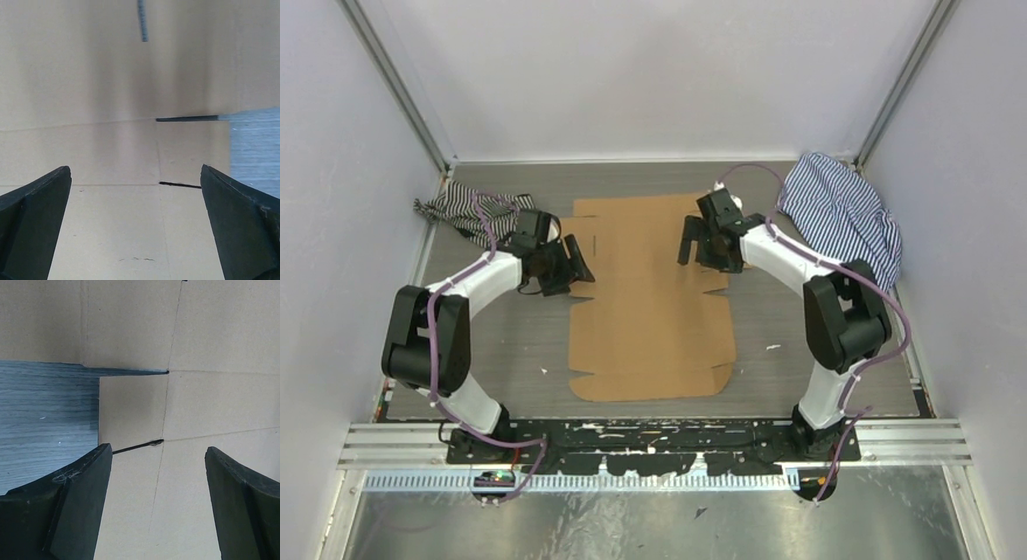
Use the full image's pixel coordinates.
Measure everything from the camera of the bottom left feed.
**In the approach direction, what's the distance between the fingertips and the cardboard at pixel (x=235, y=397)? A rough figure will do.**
8 cm forward.

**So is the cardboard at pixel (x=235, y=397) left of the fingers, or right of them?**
Right for the cardboard at pixel (x=235, y=397).

